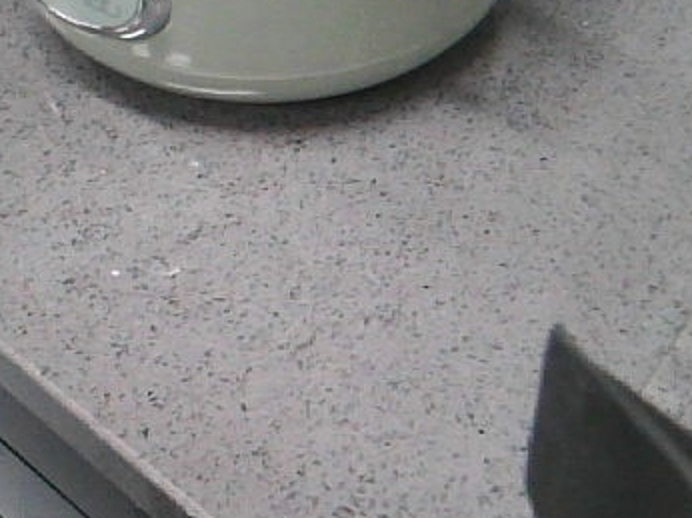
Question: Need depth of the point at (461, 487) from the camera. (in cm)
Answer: 33.6 cm.

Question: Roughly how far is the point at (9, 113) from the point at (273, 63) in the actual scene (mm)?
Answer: 126 mm.

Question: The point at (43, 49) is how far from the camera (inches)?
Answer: 17.5 in.

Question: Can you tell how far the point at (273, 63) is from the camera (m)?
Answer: 0.385 m.

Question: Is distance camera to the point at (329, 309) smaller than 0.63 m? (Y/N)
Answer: Y.

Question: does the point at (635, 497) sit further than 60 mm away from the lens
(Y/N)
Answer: Y.

